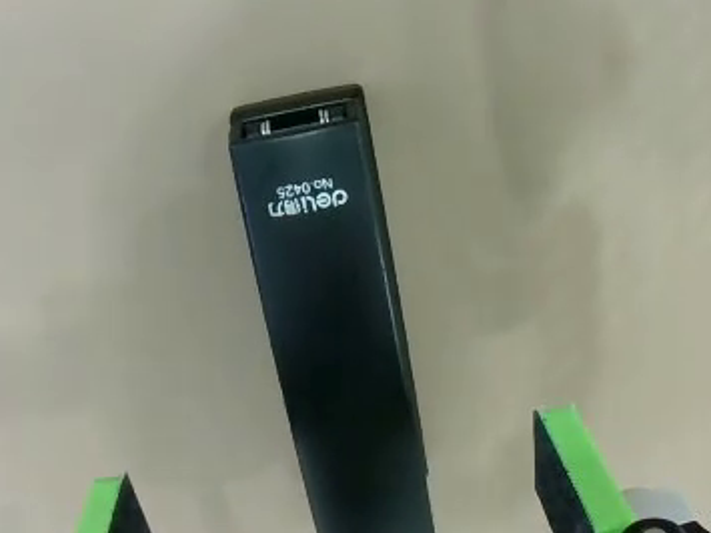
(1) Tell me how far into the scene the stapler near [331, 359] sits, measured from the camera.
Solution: About 151 millimeters from the camera.
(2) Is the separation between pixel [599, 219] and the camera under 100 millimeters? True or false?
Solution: False
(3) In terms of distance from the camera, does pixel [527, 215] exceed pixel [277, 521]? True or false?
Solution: False
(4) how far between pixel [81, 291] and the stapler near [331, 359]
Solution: 82 millimeters
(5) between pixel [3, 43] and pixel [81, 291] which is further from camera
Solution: Pixel [81, 291], it's more distant.
